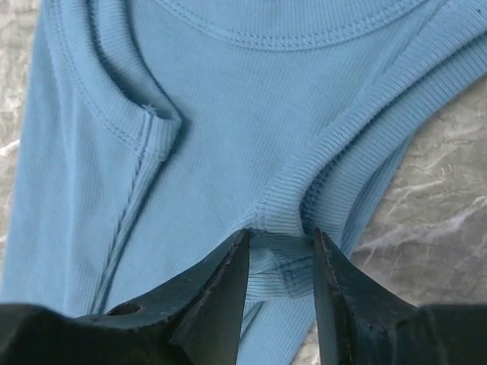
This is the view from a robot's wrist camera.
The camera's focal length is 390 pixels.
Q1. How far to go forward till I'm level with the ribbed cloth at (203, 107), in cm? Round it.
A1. Approx. 6 cm

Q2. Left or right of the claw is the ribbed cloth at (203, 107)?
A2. Left

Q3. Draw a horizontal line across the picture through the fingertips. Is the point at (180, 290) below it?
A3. Yes

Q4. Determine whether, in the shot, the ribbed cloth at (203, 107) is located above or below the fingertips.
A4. Above

